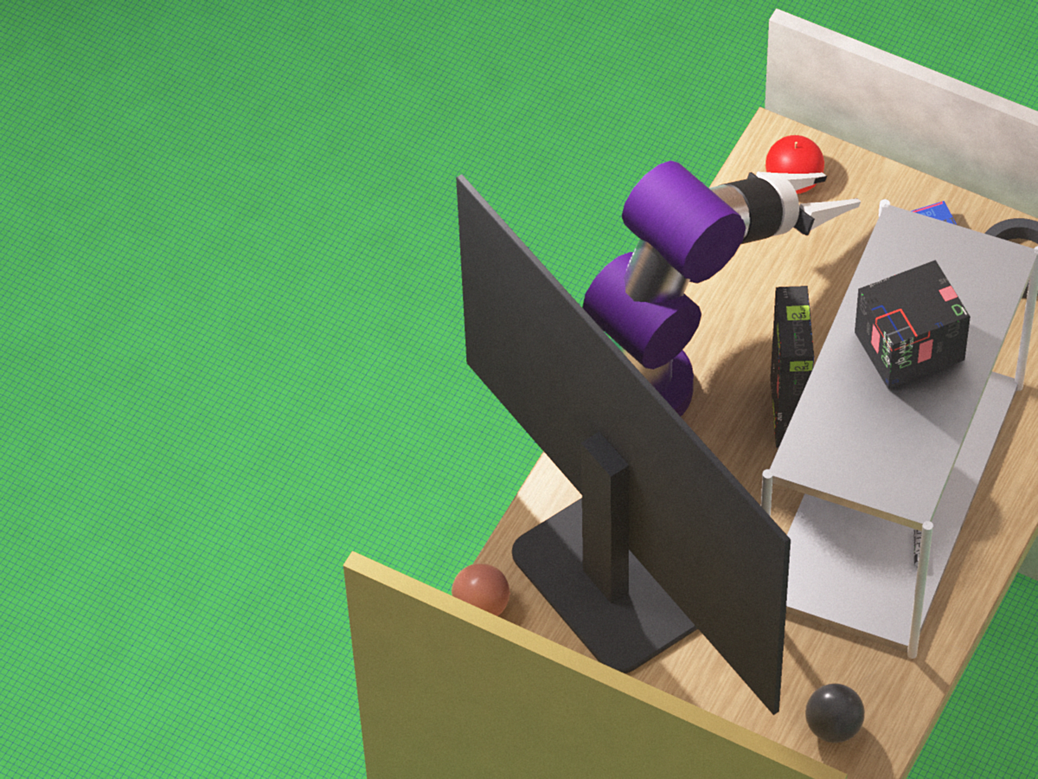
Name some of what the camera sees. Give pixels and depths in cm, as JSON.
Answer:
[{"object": "ball", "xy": [835, 713], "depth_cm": 437.8}, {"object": "monitor", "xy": [631, 472], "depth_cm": 431.7}]

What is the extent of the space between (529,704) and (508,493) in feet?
4.783

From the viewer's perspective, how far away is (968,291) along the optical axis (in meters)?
4.431

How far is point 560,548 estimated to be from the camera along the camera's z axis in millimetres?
4567

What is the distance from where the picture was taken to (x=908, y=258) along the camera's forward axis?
14.628 feet

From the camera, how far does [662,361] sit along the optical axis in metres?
4.564

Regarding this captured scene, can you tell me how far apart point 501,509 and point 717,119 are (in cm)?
77.3

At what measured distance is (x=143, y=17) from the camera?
6.154 metres

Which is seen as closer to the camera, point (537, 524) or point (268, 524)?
point (537, 524)

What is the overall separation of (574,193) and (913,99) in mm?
1182

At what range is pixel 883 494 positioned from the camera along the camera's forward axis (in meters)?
4.283

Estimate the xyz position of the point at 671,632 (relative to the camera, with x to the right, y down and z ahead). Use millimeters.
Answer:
(175, 277, 4501)

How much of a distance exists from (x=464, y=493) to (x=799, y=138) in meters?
1.032

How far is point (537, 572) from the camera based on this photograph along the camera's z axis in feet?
14.926

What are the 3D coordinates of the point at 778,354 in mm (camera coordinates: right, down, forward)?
(299, -40, 4548)

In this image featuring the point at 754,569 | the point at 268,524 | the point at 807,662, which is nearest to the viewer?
the point at 754,569

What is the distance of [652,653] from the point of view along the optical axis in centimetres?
448.7

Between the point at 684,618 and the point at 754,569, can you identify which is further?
the point at 684,618
